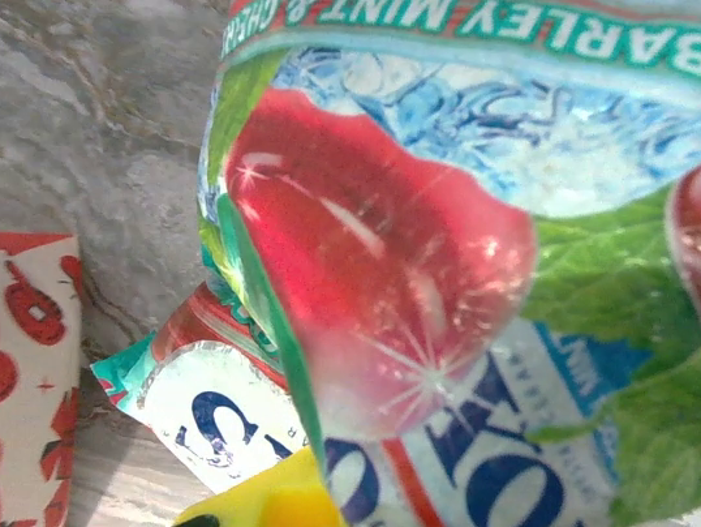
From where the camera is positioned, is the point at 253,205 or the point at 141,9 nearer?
the point at 253,205

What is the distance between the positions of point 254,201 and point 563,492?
46 mm

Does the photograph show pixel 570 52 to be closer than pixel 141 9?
Yes

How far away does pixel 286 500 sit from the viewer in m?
0.071

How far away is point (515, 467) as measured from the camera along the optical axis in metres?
0.049

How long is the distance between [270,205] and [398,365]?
24 millimetres

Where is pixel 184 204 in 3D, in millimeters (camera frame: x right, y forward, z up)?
(-98, 307, 35)

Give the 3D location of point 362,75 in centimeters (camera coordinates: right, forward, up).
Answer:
(0.2, 6.1, 2.3)

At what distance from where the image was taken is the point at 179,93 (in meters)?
0.310

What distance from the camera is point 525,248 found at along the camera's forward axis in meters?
0.051

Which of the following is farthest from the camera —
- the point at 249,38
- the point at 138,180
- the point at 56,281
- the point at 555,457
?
the point at 138,180

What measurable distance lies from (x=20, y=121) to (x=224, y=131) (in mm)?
330

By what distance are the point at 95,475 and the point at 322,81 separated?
0.325 meters

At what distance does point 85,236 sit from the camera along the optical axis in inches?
12.51

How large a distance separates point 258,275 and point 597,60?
0.046 metres

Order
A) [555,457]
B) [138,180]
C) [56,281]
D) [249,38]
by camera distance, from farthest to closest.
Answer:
[138,180], [56,281], [249,38], [555,457]

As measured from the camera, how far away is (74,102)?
1.060 feet

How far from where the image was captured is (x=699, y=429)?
0.157 feet

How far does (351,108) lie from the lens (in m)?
0.061

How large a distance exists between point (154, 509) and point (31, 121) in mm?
250

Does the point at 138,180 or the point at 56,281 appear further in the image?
the point at 138,180

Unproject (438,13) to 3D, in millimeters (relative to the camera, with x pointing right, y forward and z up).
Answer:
(11, 61, 30)

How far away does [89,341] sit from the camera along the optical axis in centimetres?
31.4
